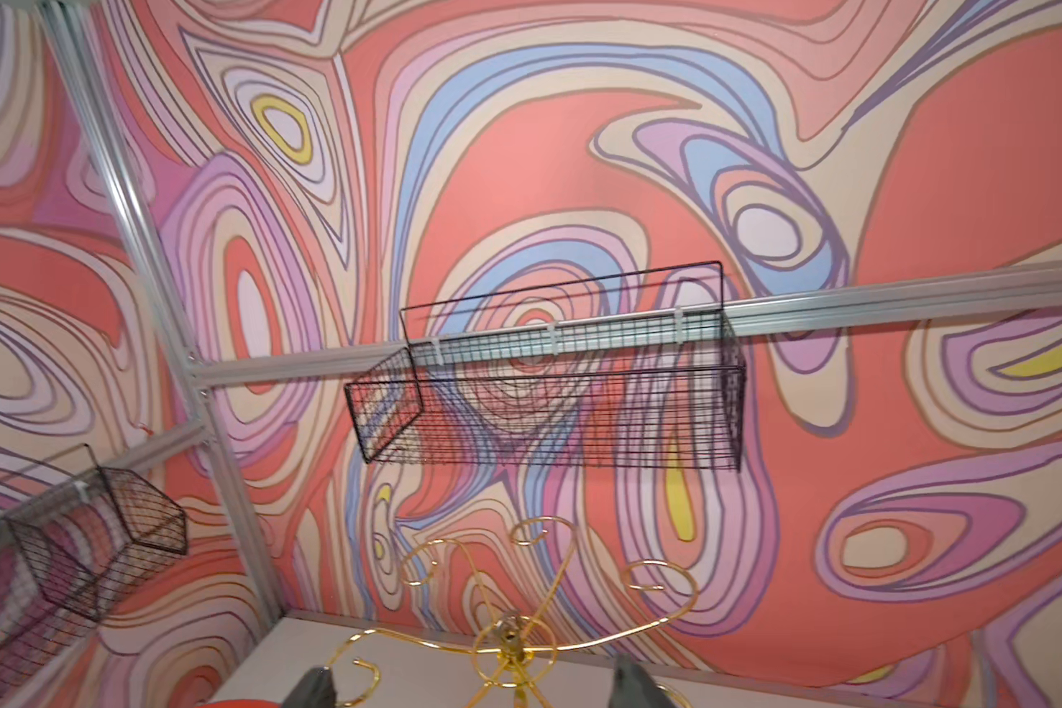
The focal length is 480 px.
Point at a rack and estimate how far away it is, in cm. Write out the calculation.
Position in the image: (595, 370)
Edge pixels: (383, 359), (744, 365)
Span in pixels = sqrt((744 - 383)^2 + (365 - 359)^2) = 361 px
Real span: about 44.9 cm
Distance from the camera = focal length * real span / span in pixels = 480 * 44.9 / 361 = 59.7 cm
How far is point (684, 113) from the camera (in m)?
0.489
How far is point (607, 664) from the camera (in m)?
0.704
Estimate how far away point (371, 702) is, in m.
0.719
